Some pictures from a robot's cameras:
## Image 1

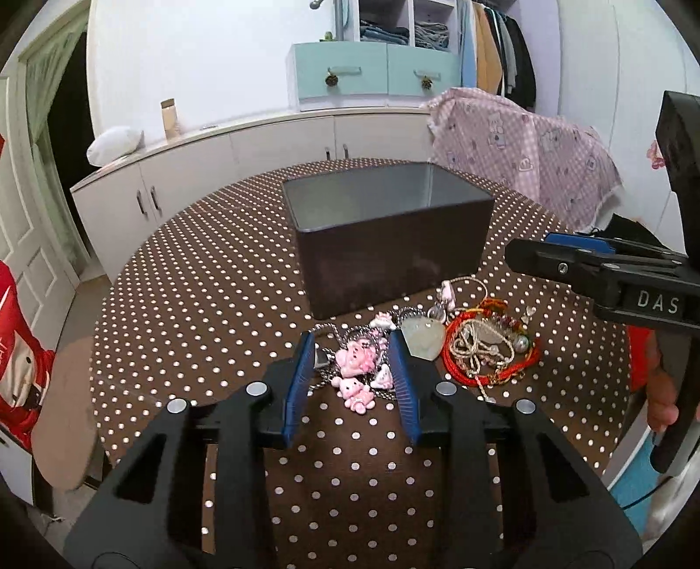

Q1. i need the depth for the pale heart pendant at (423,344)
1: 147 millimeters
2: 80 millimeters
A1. 1

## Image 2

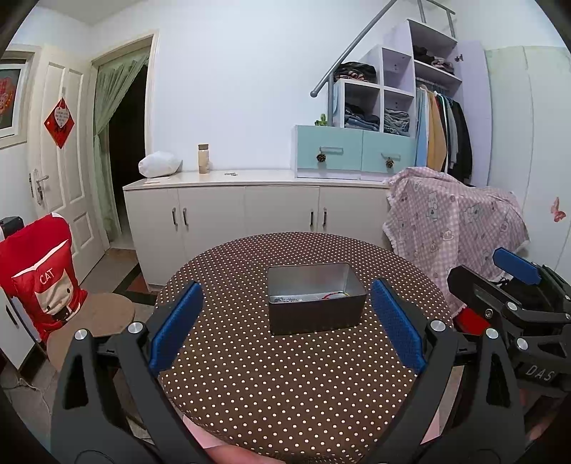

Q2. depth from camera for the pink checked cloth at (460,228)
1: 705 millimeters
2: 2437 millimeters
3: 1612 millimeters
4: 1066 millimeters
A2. 1

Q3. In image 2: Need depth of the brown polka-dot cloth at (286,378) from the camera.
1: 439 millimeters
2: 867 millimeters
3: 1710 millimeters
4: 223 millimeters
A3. 4

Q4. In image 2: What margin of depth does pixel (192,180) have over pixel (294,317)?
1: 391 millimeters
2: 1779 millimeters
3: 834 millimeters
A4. 3

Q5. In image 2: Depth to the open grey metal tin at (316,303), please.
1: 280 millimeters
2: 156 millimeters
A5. 1

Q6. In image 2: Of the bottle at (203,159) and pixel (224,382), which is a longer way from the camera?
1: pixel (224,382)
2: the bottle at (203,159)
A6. 2

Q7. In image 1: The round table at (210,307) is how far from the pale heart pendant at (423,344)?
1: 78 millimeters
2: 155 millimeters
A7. 2

